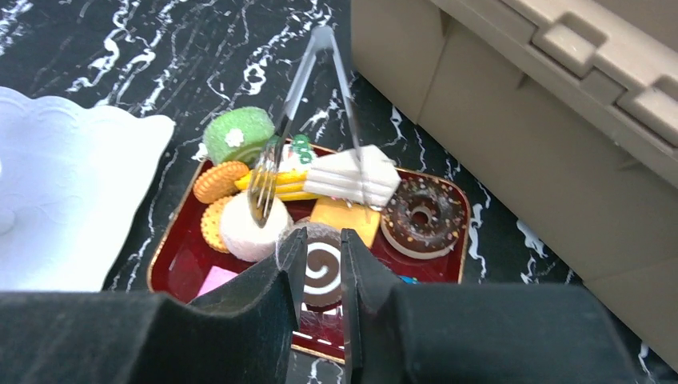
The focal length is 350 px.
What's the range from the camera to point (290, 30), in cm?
40.9 centimeters
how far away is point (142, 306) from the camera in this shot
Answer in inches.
1.4 inches
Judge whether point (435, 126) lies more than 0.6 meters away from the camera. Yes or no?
no
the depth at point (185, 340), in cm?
4.5 centimeters
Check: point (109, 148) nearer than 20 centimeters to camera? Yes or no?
no
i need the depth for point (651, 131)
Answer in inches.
6.1 inches
